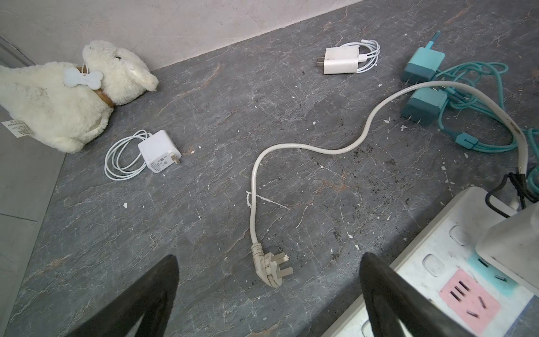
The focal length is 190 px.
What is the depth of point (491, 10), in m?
0.38
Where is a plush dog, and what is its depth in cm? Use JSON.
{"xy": [66, 114], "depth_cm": 32.4}
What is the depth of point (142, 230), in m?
0.28
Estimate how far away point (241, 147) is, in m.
0.32
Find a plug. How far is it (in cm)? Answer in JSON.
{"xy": [268, 262], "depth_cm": 20.7}
